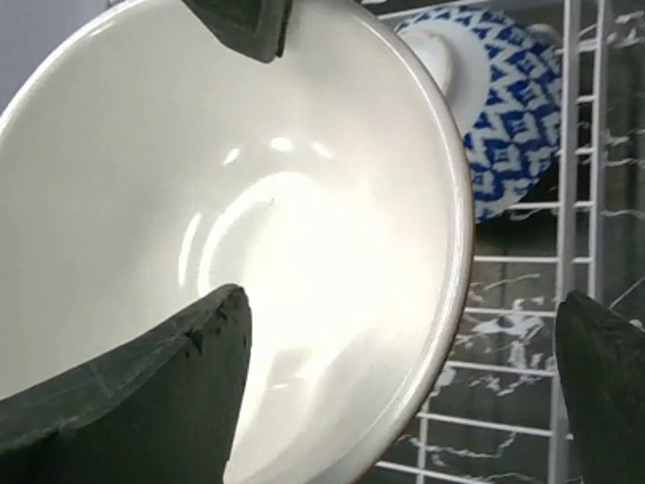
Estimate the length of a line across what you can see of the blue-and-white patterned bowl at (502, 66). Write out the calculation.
Actual size ~ 9.0 cm
Opposite edges: (462, 7), (536, 182)
Size in the image = sqrt((536 - 462)**2 + (182 - 7)**2) = 190 px
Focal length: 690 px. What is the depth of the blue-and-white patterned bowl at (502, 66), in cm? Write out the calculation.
Depth = focal length * actual size / size in the image = 690 * 9.0 / 190 = 32.7 cm
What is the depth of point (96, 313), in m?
0.166
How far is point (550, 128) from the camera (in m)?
0.323
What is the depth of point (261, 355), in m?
0.167
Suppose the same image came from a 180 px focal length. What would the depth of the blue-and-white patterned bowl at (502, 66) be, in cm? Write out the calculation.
Depth = focal length * actual size / size in the image = 180 * 9.0 / 190 = 8.5 cm
